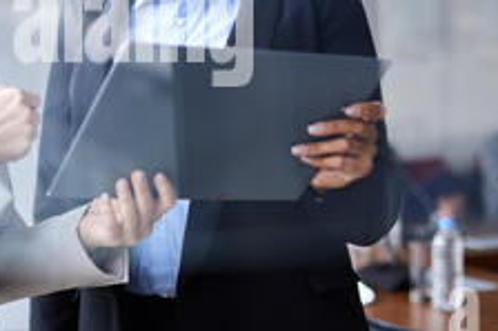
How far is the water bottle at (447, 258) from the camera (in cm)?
210.0
